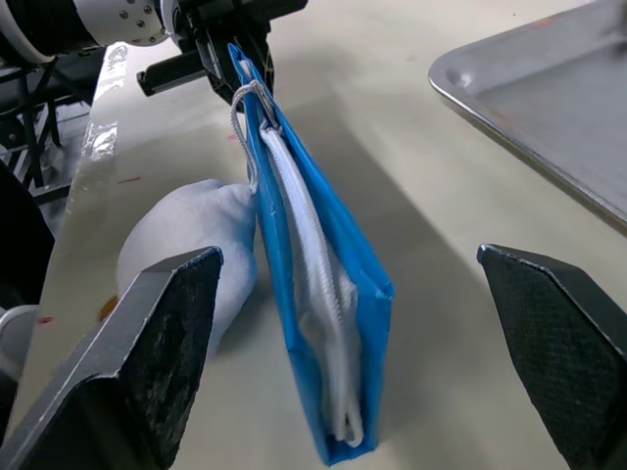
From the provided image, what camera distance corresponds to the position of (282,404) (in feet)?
0.458

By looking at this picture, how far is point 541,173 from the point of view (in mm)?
201

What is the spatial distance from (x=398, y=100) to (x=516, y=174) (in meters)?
0.110

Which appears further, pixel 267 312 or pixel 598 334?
pixel 267 312

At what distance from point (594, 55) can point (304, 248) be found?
0.995 feet

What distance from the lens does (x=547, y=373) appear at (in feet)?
0.244

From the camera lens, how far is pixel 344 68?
332mm

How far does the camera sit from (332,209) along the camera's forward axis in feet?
0.373

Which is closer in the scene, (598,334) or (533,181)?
(598,334)

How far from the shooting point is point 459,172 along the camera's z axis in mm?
212

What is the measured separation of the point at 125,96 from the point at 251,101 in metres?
0.295

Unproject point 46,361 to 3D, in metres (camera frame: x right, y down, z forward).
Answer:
(-0.121, 0.060, 0.174)

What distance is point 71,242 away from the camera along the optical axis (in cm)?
23.2

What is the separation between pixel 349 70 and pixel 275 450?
29.2cm

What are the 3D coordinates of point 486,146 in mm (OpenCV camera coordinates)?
(102, -50, 225)

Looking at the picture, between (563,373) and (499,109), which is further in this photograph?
(499,109)

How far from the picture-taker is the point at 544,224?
0.177m

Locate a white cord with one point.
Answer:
(305, 225)
